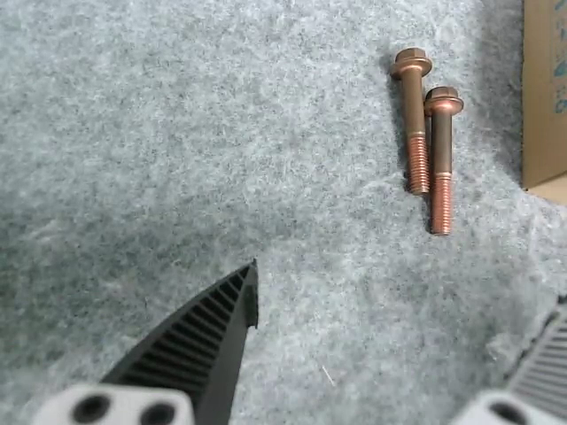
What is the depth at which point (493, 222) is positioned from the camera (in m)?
0.207

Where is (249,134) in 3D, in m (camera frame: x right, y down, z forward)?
(-0.016, -0.037, 0.186)

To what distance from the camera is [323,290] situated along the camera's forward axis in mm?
173

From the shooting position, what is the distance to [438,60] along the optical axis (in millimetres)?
234

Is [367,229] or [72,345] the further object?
[367,229]

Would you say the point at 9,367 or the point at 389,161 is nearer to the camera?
the point at 9,367

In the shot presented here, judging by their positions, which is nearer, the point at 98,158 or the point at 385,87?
the point at 98,158

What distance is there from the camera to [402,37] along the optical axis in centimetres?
23.3

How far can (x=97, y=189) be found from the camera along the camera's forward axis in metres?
0.160

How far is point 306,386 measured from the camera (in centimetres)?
15.9

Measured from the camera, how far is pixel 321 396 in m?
0.160

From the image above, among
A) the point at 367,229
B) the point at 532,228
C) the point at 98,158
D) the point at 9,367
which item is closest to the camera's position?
the point at 9,367

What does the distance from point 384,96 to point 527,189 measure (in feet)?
0.301

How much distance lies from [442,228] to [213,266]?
0.109 metres

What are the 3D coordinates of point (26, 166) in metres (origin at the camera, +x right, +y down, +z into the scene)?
(-0.101, -0.018, 0.156)

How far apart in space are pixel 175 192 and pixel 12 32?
0.334 feet

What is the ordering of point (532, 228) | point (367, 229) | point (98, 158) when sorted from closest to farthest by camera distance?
point (98, 158), point (367, 229), point (532, 228)

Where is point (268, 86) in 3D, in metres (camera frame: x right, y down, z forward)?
(-0.007, -0.063, 0.198)

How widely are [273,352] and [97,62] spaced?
0.147 m

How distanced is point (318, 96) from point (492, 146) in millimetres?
102

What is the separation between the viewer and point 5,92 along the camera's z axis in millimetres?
164

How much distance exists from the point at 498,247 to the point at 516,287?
0.069 ft

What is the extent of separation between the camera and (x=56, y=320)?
14.3cm
